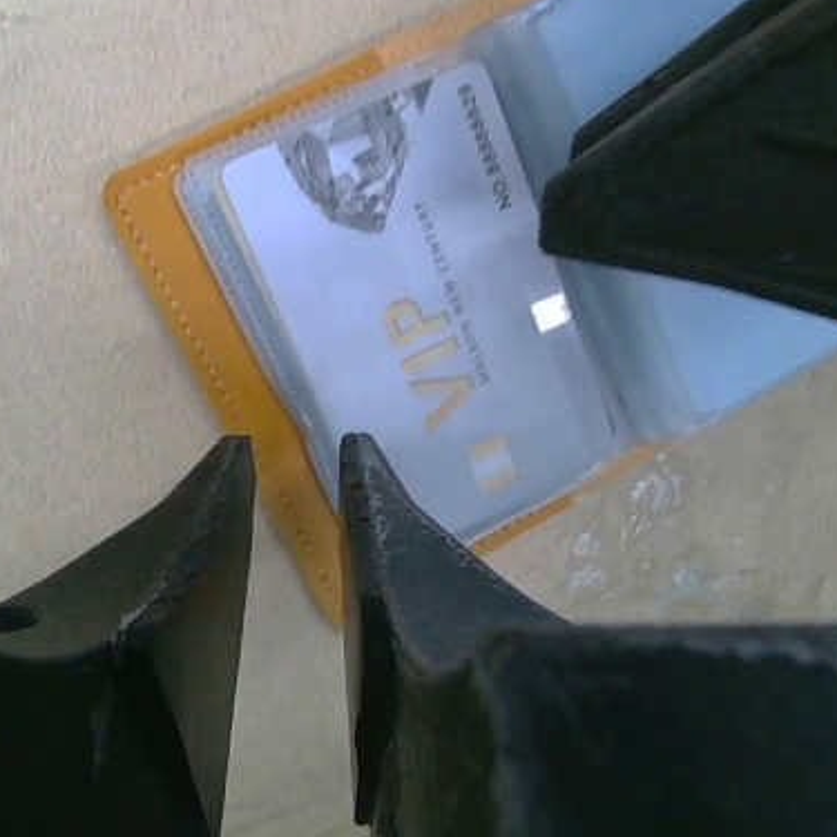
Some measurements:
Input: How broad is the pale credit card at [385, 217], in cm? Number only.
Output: 5.4
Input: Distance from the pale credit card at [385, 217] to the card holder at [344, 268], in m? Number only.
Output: 0.012
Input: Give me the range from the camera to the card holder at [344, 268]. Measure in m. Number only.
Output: 0.163
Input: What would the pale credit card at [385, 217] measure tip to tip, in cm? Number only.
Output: 8.8
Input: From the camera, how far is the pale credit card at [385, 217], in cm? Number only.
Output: 16.3
